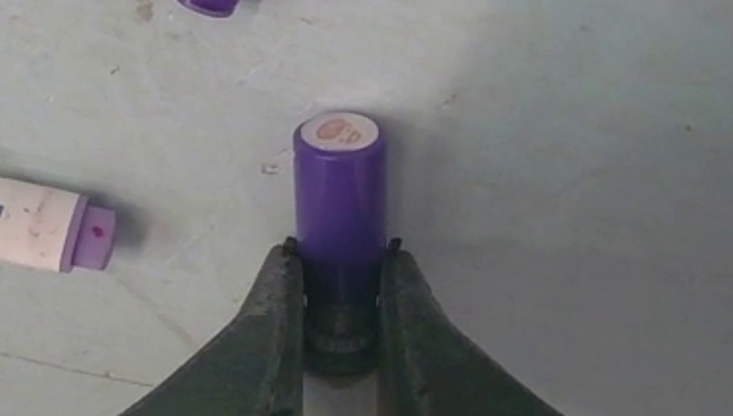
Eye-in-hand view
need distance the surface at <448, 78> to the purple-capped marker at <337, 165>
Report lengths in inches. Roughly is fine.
~1 in
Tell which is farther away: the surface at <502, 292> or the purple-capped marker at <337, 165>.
The surface at <502, 292>
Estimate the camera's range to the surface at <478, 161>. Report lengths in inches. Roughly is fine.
~6 in
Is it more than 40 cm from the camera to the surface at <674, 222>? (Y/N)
N
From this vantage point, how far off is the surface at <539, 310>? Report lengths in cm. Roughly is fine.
~16 cm
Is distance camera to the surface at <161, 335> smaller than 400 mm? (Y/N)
Y
